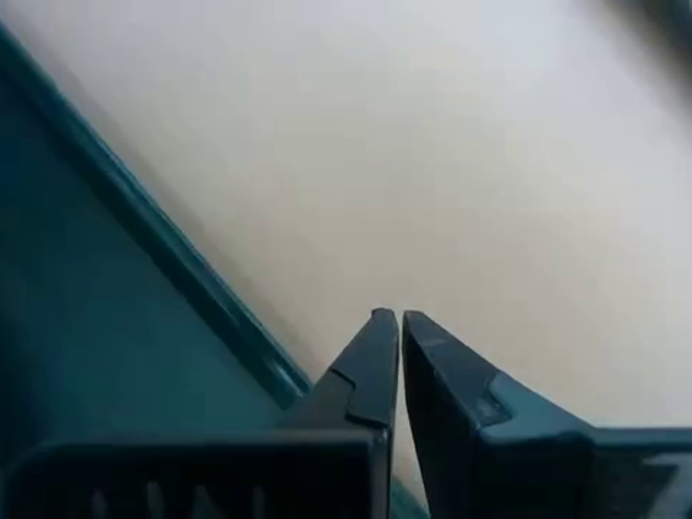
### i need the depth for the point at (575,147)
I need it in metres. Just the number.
0.227

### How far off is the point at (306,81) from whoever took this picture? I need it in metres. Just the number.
0.229

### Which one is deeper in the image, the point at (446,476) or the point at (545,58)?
point at (545,58)

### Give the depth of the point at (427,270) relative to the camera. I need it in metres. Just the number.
0.227

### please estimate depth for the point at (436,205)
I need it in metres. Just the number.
0.228

